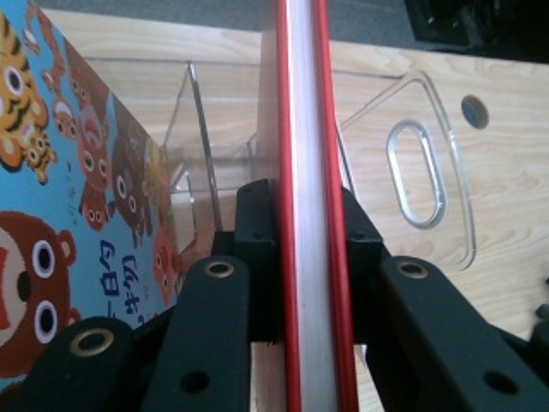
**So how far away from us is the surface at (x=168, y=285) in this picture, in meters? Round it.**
It's roughly 0.25 m from the lens.

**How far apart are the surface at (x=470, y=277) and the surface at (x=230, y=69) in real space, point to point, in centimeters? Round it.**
Approximately 36 cm.

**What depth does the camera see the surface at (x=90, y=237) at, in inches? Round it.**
Roughly 6 in from the viewpoint.

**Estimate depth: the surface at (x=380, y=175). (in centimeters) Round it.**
Roughly 35 cm from the viewpoint.

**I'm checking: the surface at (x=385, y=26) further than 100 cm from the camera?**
Yep

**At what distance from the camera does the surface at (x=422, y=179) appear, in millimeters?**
It's about 318 mm away.

